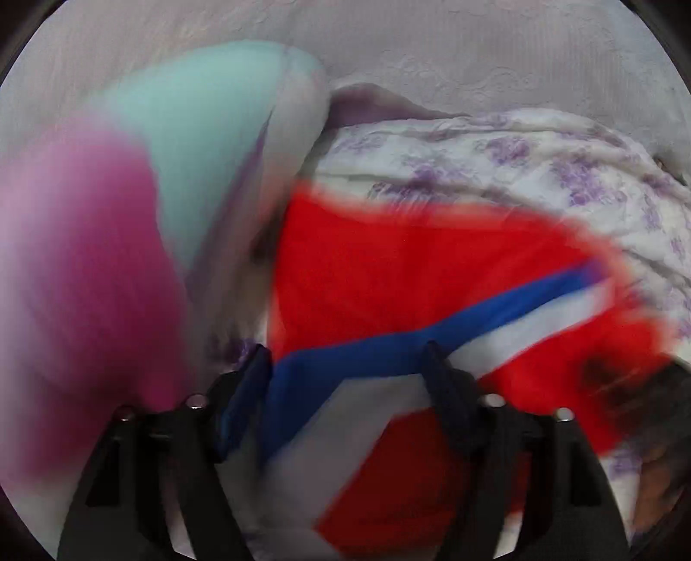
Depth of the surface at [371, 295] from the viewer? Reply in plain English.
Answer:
The surface at [371, 295] is at a depth of 0.132m.
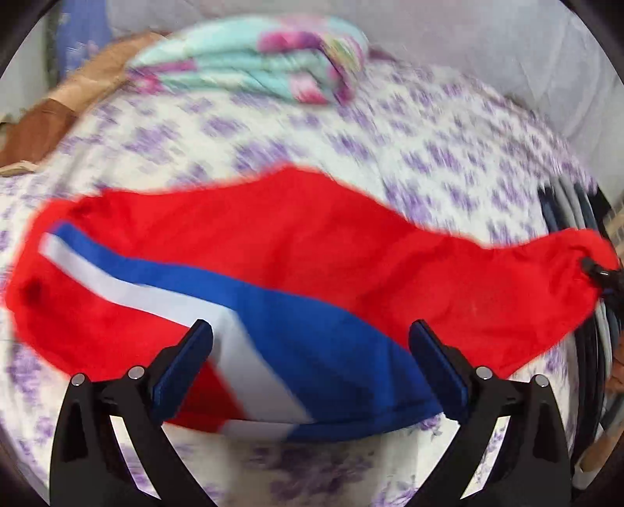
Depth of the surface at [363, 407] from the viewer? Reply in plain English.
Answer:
The surface at [363, 407] is at a depth of 0.112m.
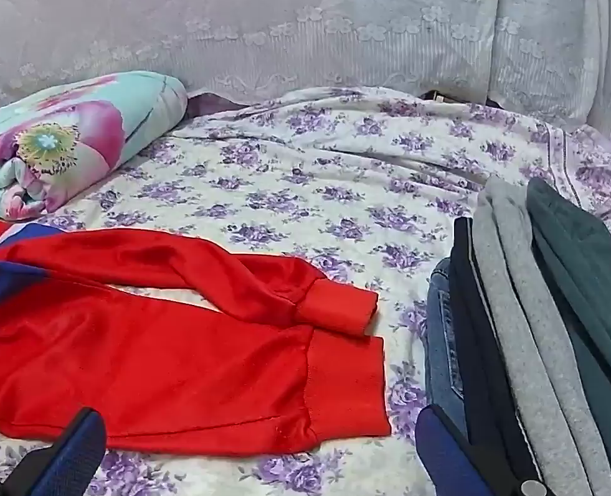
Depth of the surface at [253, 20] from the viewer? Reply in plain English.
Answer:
The surface at [253, 20] is at a depth of 0.643m.
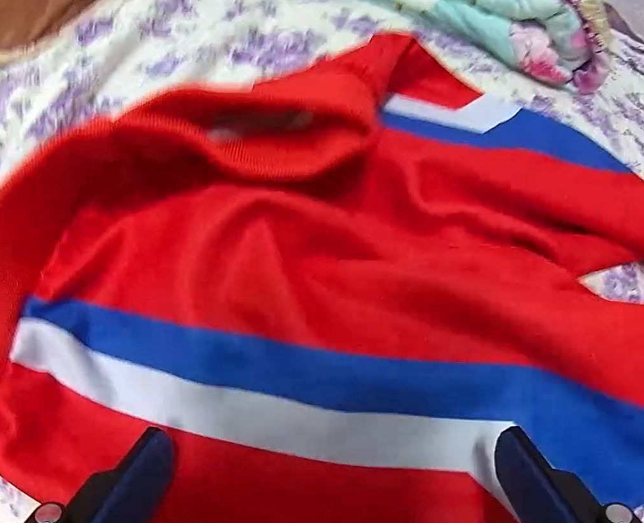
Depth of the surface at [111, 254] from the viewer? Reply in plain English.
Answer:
The surface at [111, 254] is at a depth of 0.133m.
